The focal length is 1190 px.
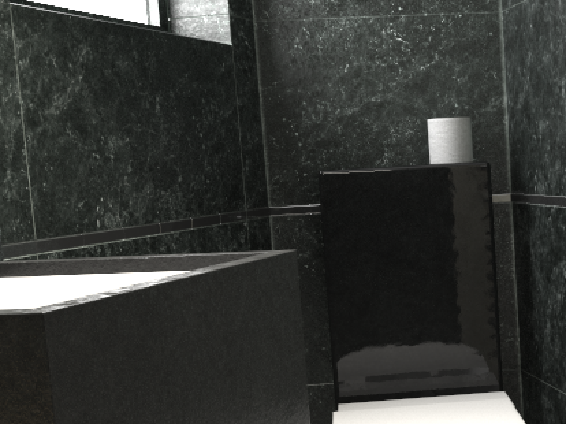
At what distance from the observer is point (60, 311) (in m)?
1.45

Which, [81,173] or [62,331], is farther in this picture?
[81,173]

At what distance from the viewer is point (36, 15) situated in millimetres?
2613

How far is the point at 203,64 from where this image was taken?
333 centimetres

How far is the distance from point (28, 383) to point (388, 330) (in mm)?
2110

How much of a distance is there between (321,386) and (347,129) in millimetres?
792

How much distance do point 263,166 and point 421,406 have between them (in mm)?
924

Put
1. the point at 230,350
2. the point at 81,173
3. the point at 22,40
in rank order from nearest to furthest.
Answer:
the point at 230,350, the point at 22,40, the point at 81,173

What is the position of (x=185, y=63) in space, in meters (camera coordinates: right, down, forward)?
(-0.24, -0.38, 3.23)

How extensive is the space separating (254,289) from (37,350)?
599 mm

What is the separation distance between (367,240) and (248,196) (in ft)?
1.22

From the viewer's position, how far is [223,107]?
3.43 m

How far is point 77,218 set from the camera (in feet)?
8.85

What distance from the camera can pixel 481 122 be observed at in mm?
3649

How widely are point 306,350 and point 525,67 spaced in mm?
1088

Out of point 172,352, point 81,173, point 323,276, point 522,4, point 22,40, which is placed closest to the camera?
point 172,352

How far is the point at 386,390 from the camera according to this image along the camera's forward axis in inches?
136

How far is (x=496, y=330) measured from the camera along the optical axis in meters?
3.43

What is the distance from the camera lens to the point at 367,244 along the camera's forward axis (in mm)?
3443

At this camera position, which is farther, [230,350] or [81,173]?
[81,173]

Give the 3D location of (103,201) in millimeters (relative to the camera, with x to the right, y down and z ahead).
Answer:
(-389, -18, 2803)

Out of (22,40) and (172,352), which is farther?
(22,40)

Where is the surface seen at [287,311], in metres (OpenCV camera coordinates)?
(0.01, 0.17, 2.10)
